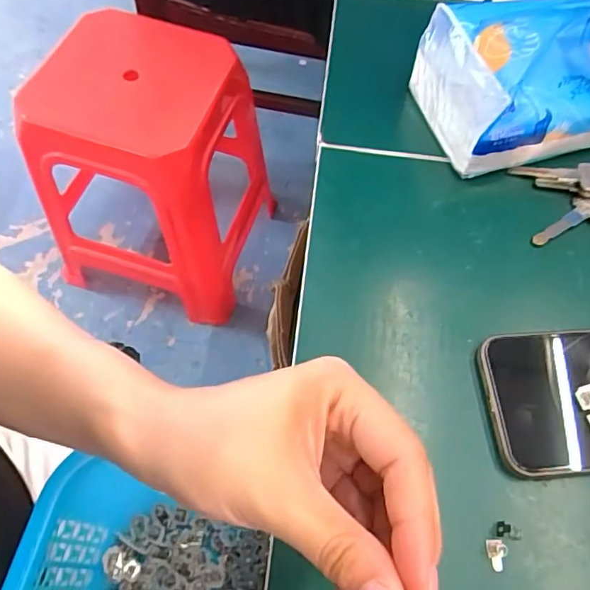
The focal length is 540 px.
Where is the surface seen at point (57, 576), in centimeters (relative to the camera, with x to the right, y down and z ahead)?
(-14.2, 16.8, 33.5)

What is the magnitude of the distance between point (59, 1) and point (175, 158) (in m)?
1.16

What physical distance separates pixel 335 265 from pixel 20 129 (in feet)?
2.14

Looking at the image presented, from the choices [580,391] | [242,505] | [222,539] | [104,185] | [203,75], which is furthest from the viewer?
[104,185]

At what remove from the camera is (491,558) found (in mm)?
265

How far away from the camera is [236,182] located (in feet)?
4.03

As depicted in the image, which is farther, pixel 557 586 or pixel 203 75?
pixel 203 75

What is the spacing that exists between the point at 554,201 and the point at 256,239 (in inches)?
34.13

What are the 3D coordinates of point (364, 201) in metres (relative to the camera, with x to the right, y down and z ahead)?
(0.047, -0.063, 0.358)

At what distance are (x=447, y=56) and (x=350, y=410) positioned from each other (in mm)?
261

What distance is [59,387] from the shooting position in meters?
0.24

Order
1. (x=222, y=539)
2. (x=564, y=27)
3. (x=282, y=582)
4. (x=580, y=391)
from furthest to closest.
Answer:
1. (x=222, y=539)
2. (x=564, y=27)
3. (x=580, y=391)
4. (x=282, y=582)

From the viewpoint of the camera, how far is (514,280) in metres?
0.34

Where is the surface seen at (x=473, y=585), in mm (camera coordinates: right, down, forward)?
(87, 140, 261)

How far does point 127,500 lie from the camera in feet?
1.25

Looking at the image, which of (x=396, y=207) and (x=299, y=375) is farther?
(x=396, y=207)

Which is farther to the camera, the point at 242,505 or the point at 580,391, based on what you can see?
the point at 580,391

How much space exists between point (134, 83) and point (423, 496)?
0.79m

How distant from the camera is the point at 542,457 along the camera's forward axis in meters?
0.28

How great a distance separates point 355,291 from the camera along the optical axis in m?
0.33

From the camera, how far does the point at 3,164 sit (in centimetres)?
127.5

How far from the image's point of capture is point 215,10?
892 millimetres

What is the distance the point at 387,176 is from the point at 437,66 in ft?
0.26
